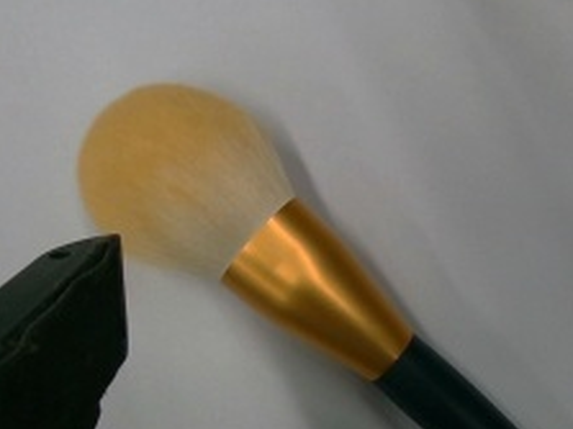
> The makeup brush located at x=281, y=263 to pixel x=566, y=191, how far?
Approx. 3.5 inches
> Does the makeup brush located at x=281, y=263 lie farther from the camera than pixel x=525, y=75? Reply YES or NO.
NO
> For this image, determine the depth of pixel x=209, y=260.
Approx. 5.3 inches
> What depth would a depth sensor at the camera report for pixel x=211, y=124?
Approx. 5.3 inches
> the depth at pixel x=196, y=83?
Approx. 6.7 inches
> Measure the straight-line distance from pixel x=268, y=409 to pixel x=160, y=152.
Approx. 2.9 inches
> distance from camera to pixel x=268, y=409?
Approx. 5.9 inches
> How far is pixel x=211, y=124 from pixel x=196, y=83?
Approx. 1.5 inches
